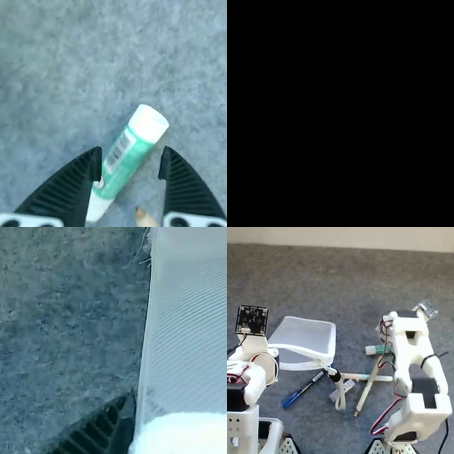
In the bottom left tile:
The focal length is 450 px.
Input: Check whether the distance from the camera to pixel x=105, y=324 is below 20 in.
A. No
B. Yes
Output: B. Yes
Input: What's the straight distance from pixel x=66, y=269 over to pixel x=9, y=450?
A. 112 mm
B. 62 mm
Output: A. 112 mm
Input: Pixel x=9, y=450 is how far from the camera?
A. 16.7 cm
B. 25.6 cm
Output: B. 25.6 cm
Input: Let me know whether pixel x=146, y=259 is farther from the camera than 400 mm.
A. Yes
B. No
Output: B. No
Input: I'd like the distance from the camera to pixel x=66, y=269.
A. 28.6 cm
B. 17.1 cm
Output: A. 28.6 cm
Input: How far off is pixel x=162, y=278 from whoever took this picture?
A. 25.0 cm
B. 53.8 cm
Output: A. 25.0 cm
